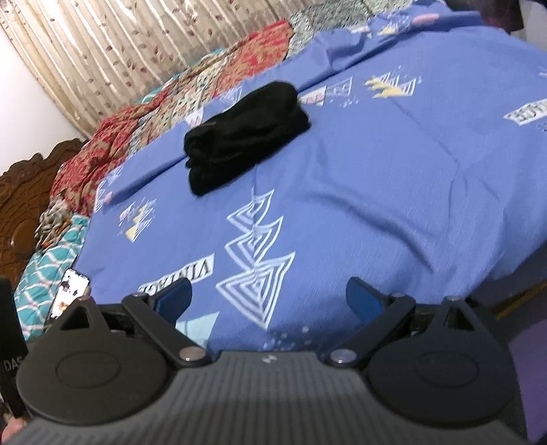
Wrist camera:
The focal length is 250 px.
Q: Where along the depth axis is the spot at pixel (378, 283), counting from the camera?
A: 18.8 centimetres from the camera.
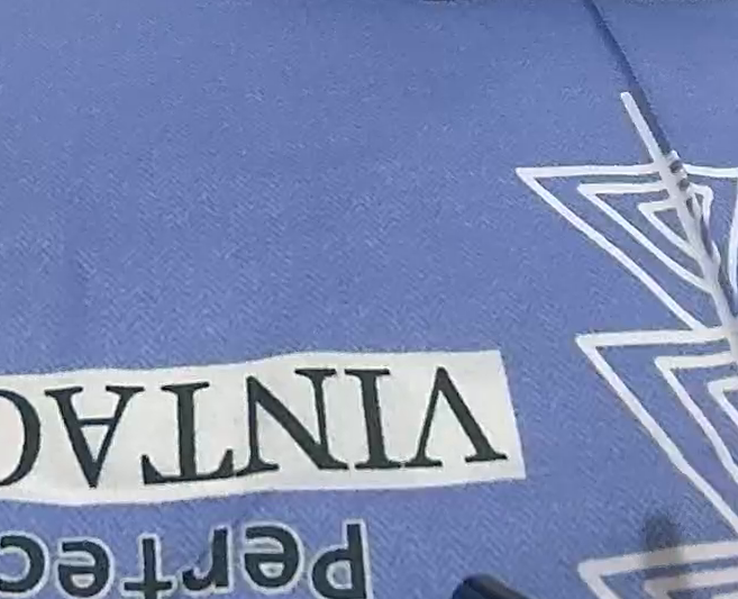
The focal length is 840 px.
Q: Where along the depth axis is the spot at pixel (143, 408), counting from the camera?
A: 19.3 centimetres from the camera.
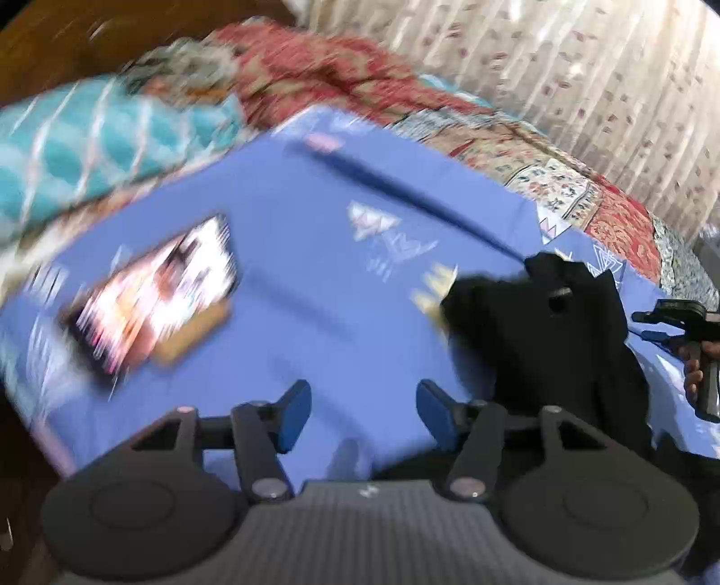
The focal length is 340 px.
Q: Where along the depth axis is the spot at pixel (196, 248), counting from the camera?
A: 23.2 centimetres from the camera.
